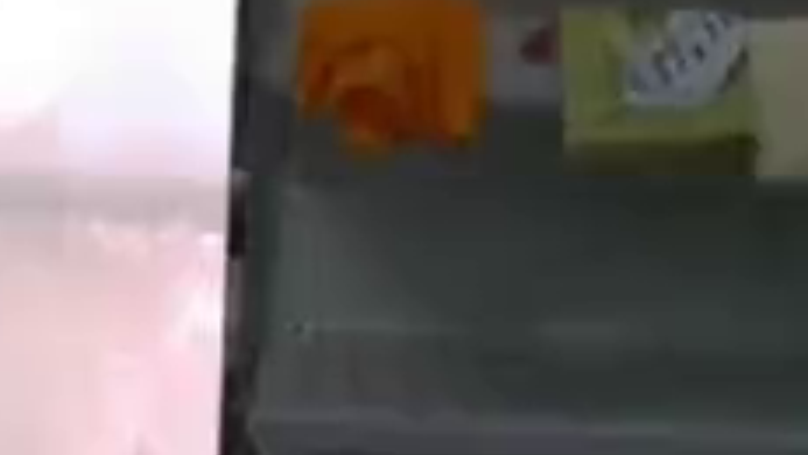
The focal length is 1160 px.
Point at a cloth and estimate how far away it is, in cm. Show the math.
Position in the image: (390, 40)
Opposite edges: (299, 70), (484, 70)
Apparent size = 484 - 299 = 185 px
Real size ≈ 18.2 cm
Depth = focal length * real size / apparent size = 1160 * 18.2 / 185 = 114.1 cm
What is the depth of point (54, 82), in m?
1.73
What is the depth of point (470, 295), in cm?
155.4
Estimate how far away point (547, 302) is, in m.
1.56
